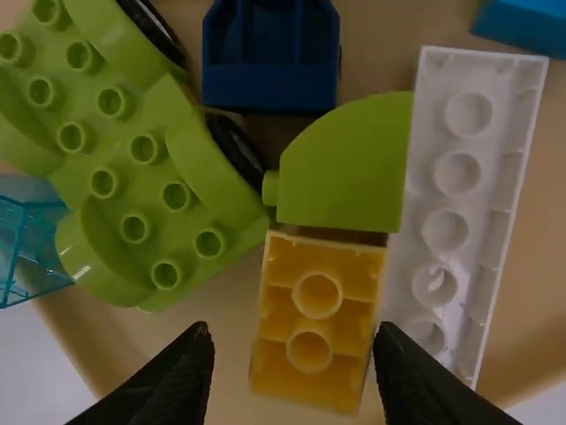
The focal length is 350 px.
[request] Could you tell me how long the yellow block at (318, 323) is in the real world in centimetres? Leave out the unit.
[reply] 3.9
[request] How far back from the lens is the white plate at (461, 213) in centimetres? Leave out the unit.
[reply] 9.8
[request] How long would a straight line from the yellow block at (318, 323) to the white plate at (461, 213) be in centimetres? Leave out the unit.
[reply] 5.2
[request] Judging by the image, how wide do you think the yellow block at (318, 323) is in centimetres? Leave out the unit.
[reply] 2.7
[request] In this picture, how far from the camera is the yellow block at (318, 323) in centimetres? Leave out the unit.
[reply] 8.1
